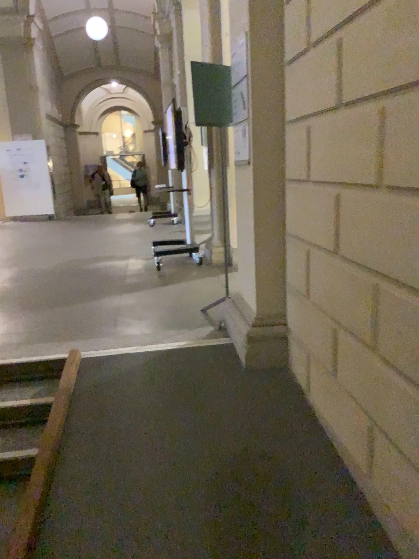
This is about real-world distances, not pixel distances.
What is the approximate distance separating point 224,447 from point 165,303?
2041 mm

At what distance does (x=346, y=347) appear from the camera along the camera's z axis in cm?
185

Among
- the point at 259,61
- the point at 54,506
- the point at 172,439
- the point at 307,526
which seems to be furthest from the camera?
the point at 259,61

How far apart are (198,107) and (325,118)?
5.31 feet

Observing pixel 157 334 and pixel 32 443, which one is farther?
pixel 157 334

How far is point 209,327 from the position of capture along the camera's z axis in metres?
3.41

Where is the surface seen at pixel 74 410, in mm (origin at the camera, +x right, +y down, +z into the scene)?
(-690, 704, 2402)

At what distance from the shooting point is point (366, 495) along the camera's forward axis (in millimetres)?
1771

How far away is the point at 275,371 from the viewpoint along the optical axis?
8.91 ft

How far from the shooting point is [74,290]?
15.0 feet

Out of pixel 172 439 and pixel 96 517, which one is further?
pixel 172 439

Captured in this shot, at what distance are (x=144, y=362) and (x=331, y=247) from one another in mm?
1493

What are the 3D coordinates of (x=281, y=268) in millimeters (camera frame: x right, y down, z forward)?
(415, -27, 2660)

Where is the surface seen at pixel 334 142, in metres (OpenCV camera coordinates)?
(0.48, -0.51, 1.80)

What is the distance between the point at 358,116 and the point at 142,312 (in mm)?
2636

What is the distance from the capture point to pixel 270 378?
8.71ft

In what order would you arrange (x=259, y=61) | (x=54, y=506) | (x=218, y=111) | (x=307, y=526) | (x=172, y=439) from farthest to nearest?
(x=218, y=111)
(x=259, y=61)
(x=172, y=439)
(x=54, y=506)
(x=307, y=526)

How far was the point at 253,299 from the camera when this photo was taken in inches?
108

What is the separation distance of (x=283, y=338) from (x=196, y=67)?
6.24 feet

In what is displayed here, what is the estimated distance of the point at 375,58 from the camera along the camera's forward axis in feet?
4.72

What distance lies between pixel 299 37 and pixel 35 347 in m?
2.52

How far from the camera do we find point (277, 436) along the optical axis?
7.09ft

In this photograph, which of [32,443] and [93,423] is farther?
[32,443]
